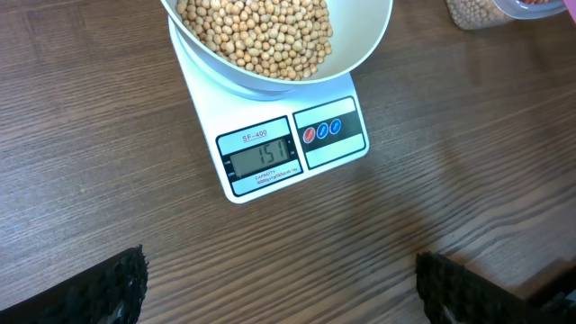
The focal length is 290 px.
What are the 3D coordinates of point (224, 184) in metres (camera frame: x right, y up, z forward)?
(-0.055, -0.019, 0.247)

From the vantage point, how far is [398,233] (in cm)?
31.5

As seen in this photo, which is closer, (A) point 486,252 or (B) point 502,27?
(A) point 486,252

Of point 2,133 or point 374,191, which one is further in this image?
point 374,191

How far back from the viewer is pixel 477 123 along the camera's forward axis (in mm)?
363

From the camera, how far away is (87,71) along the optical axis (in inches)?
9.37

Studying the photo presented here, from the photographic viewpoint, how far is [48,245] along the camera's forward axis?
22.0 cm

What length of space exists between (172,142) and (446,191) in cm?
30.3

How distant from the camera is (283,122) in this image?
0.862 feet

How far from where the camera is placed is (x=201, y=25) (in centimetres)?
21.2

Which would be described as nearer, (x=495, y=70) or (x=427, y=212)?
(x=427, y=212)

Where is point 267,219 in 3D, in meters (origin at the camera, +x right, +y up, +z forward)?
(-0.020, -0.053, 0.273)

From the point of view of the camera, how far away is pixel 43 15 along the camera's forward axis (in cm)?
23.2

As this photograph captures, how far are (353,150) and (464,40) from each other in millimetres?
230

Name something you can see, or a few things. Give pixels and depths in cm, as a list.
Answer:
- bowl (373, 36): 20.5 cm
- scale (333, 148): 28.1 cm

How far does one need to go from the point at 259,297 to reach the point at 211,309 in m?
0.042

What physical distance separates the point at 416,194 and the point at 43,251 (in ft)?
1.137

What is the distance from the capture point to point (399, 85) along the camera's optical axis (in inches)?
13.04
